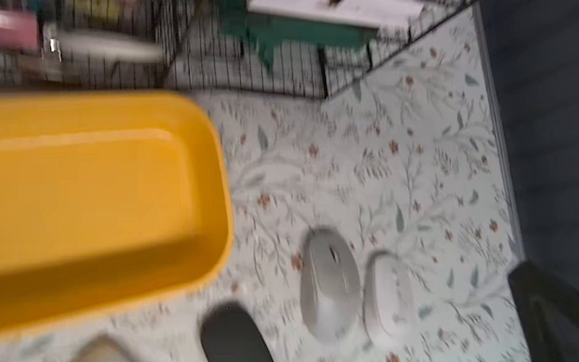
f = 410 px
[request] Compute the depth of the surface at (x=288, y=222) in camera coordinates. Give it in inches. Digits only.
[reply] 18.7
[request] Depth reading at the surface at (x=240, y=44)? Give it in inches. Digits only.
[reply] 18.9
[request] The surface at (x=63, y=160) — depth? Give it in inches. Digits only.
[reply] 14.5
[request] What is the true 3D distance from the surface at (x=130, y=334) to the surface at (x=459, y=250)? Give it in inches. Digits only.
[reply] 17.2
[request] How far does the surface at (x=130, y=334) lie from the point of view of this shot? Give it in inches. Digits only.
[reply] 14.8
